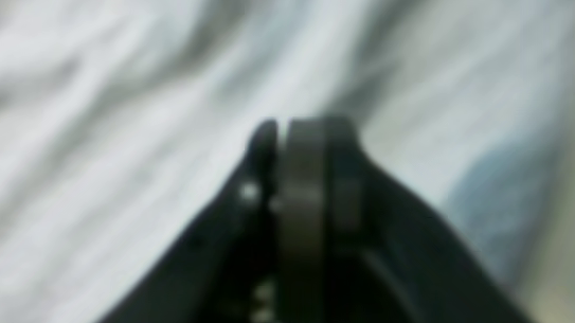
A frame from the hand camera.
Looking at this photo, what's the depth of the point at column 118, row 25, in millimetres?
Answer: Approx. 196 millimetres.
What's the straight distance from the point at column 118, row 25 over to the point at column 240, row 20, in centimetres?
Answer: Approx. 4.6 centimetres.
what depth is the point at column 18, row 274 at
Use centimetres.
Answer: Approx. 21.1 centimetres.
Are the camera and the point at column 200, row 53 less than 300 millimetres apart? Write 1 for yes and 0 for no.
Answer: 1
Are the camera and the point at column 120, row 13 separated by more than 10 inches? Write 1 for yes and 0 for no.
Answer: 0
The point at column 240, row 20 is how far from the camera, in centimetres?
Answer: Approx. 17.6 centimetres.
